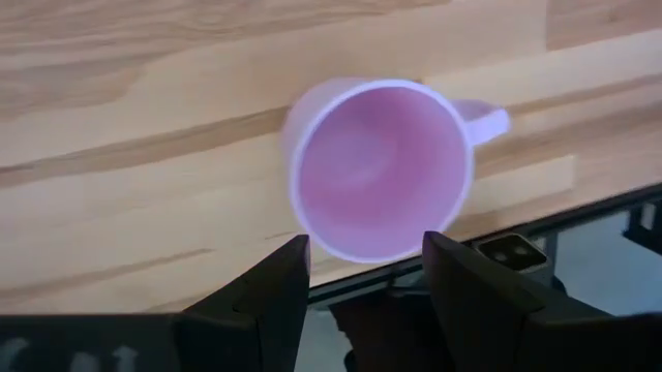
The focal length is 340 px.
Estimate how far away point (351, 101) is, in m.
0.23
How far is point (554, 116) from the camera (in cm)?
28.1
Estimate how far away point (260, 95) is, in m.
0.22
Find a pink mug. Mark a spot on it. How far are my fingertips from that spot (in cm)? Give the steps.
Where the fingertips would meet: pixel (365, 247), depth ≈ 11.0 cm
Pink mug: pixel (378, 169), depth ≈ 24.9 cm
Ahead = object depth - fingertip depth = 24.9 - 11.0 = 13.9 cm
Right of the fingertips ≈ 2.2 cm
Down from the fingertips ≈ -3.3 cm
Total distance = √(ahead² + right² + down²) = √(13.9² + 2.2² + (-3.3)²) = 14.5 cm
